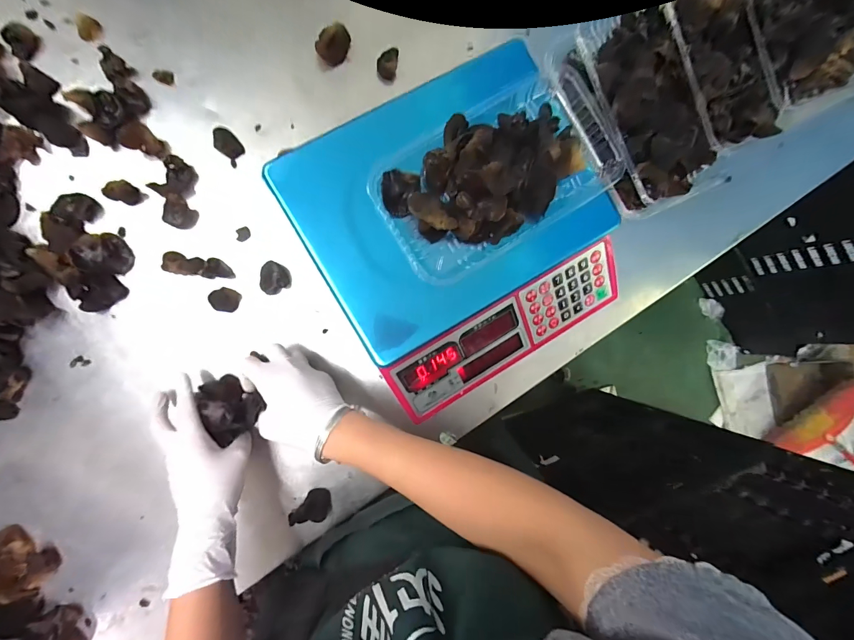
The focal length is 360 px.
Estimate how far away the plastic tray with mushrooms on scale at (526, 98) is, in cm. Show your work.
Edge pixels: (388, 229), (567, 120)
Real span ≈ 19.5 cm
Span in pixels = √((567 − 388)² + (229 − 120)²) = 210 px
Distance from the camera = focal length × real span ÷ span in pixels = 360 × 19.5 ÷ 210 = 33.4 cm
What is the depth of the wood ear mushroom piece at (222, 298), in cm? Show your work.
Edge pixels: (207, 299), (241, 299)
Real span ≈ 4.1 cm
Span in pixels = 241 − 207 = 34 px
Distance from the camera = focal length × real span ÷ span in pixels = 360 × 4.1 ÷ 34 = 43.4 cm
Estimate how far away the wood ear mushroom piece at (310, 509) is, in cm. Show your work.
Edge pixels: (289, 513), (329, 513)
Real span ≈ 4.8 cm
Span in pixels = 329 − 289 = 40 px
Distance from the camera = focal length × real span ÷ span in pixels = 360 × 4.8 ÷ 40 = 43.2 cm
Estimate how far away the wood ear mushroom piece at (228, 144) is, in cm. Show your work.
Edge pixels: (213, 128), (240, 157)
Real span ≈ 4.7 cm
Span in pixels = √((240 − 213)² + (157 − 128)²) = 40 px
Distance from the camera = focal length × real span ÷ span in pixels = 360 × 4.7 ÷ 40 = 42.3 cm
